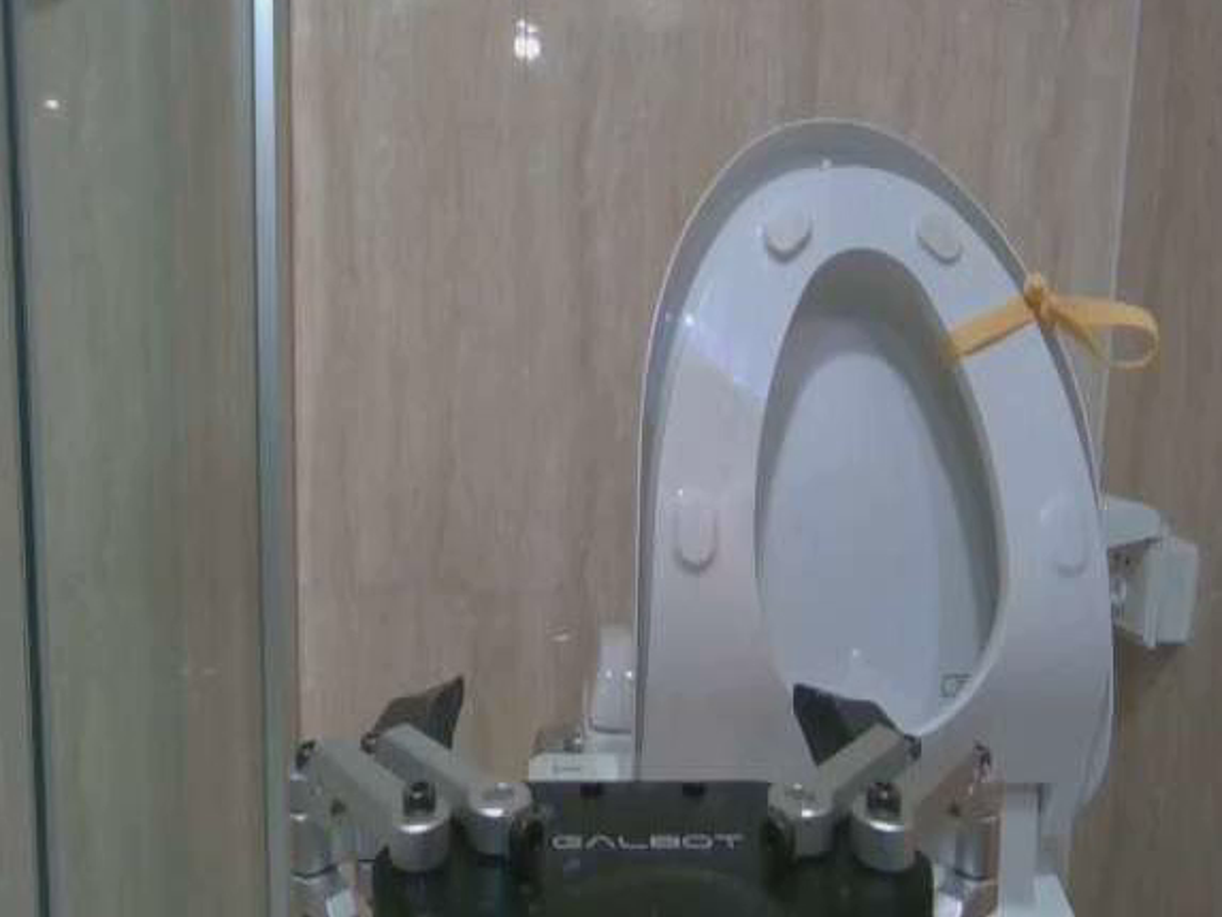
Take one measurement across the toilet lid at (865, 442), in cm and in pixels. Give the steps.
Actual size ≈ 34.1 cm
Edge pixels: (643, 455), (1083, 430)
Size in the image = sqrt((1083 - 643)^2 + (455 - 430)^2) = 441 px
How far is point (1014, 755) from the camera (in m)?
0.538
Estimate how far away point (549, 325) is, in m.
0.841
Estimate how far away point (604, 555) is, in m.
0.865
